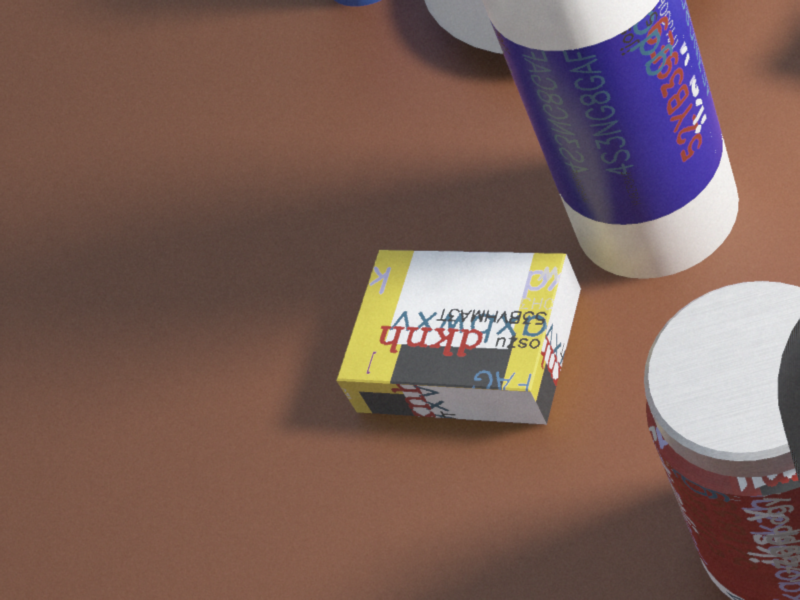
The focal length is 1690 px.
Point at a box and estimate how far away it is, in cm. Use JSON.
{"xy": [461, 335], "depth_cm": 73.7}
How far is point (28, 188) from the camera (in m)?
0.93
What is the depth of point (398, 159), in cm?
85.2
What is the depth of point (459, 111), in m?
0.86
